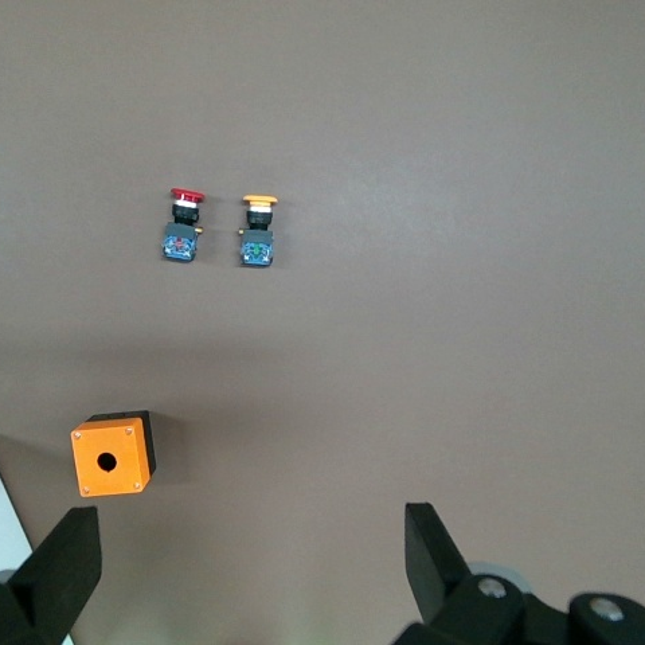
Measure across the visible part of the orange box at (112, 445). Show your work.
Real size: about 9.0 cm
Opposite edges: (109, 414), (117, 493)
Apparent size = sqrt((117 - 109)^2 + (493 - 414)^2) = 79 px
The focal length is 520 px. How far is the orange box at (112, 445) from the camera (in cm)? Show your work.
Depth = focal length * real size / apparent size = 520 * 9.0 / 79 = 59.2 cm
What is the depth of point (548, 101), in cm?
58.3
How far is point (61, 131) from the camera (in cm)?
59.2
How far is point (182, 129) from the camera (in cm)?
59.1
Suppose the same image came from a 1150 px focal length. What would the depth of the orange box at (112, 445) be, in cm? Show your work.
Depth = focal length * real size / apparent size = 1150 * 9.0 / 79 = 131.0 cm
